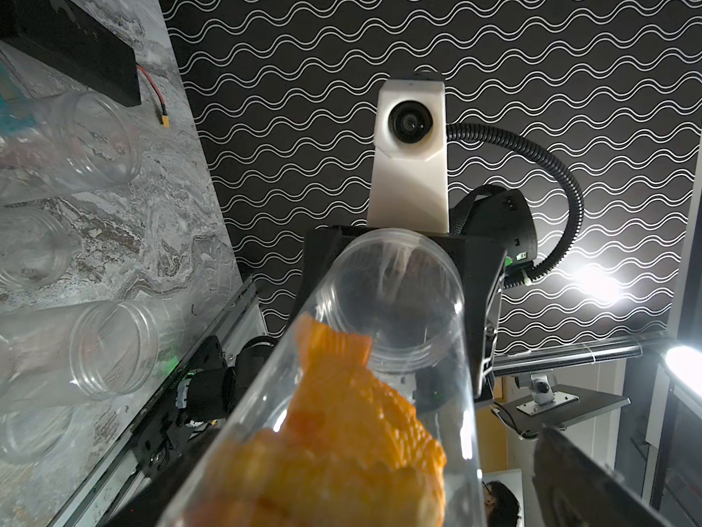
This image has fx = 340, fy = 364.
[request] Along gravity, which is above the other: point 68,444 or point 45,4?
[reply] point 45,4
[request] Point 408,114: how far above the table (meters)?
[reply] about 0.335 meters
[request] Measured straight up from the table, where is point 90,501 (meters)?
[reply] about 0.000 meters
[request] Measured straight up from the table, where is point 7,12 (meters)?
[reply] about 0.019 meters
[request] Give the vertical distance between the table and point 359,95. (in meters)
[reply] about 0.296 meters
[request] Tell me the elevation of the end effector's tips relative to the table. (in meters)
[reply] about 0.307 meters
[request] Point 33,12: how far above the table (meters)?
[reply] about 0.028 meters
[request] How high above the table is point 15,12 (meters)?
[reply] about 0.025 meters
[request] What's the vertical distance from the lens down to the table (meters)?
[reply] about 0.317 meters
